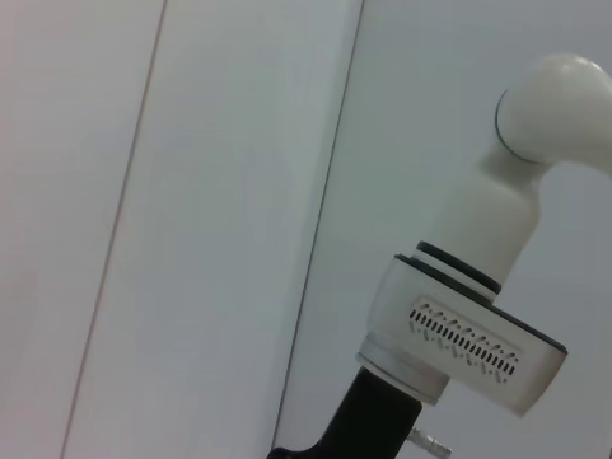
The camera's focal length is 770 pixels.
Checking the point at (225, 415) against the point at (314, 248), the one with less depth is the point at (225, 415).
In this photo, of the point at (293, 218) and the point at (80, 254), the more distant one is the point at (293, 218).
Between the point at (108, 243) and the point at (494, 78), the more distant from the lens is the point at (494, 78).
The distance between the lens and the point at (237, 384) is 87cm.
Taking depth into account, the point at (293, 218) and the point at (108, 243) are 33cm apart.
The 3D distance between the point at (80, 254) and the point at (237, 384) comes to 32cm.
